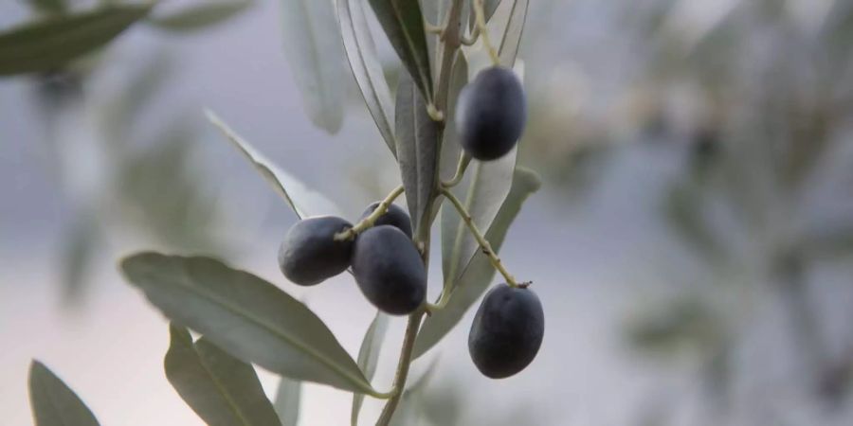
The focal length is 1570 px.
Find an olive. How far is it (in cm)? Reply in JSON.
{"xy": [491, 114], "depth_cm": 28.3}
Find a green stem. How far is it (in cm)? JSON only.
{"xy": [480, 239], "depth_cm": 31.8}
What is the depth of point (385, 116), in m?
0.333
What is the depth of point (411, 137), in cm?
31.0
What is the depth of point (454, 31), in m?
0.309
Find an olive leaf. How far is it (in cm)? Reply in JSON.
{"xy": [245, 317], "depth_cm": 30.1}
